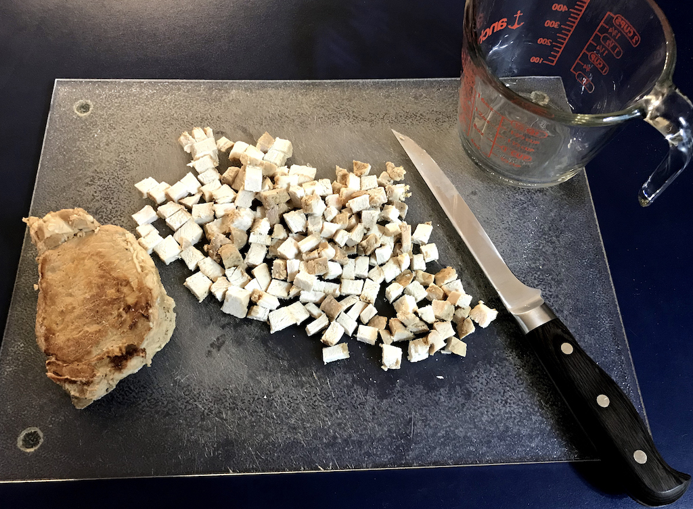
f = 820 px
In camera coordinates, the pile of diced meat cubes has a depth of 48 cm.
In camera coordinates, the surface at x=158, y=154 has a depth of 52 cm.
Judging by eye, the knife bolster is 46 cm from the camera.
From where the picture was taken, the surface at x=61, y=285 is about 44 cm away.
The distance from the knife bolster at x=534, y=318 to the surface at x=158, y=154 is 25 cm.
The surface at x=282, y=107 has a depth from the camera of 54 cm.
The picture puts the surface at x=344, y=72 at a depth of 58 cm.
